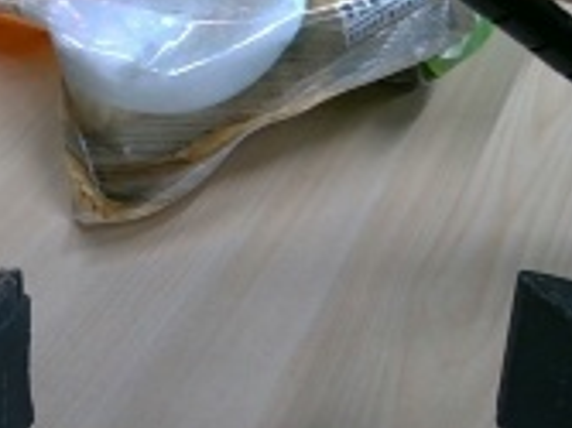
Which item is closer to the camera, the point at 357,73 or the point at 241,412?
the point at 241,412

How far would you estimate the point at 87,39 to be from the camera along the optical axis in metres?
0.22

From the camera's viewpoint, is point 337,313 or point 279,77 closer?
point 337,313

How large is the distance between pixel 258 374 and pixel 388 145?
0.11 m

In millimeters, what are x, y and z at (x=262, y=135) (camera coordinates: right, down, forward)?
(-9, -27, 257)

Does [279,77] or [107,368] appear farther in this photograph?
[279,77]

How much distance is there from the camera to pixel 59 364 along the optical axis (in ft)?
0.59

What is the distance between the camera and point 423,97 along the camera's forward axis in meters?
0.29

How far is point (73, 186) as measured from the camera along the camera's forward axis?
8.57 inches

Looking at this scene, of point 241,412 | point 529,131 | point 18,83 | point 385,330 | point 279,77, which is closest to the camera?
point 241,412

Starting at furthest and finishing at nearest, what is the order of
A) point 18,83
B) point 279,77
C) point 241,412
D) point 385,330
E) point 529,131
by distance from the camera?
point 529,131 > point 18,83 > point 279,77 > point 385,330 > point 241,412

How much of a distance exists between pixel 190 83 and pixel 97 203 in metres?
0.04

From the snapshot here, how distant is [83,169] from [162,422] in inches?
3.25

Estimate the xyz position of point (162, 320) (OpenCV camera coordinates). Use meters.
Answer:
(-0.033, 0.028, 0.195)

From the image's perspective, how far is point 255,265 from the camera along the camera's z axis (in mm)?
214

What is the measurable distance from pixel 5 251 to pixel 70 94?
5.0 cm

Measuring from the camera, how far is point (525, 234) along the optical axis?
24.0cm

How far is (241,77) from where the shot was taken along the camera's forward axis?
8.83 inches

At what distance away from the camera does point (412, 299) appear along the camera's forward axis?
0.21 m

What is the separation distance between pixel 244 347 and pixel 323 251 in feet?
0.14

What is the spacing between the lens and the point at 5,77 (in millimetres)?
259

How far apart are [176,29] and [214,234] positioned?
65 mm

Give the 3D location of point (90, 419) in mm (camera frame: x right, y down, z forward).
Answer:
(-47, 49, 170)
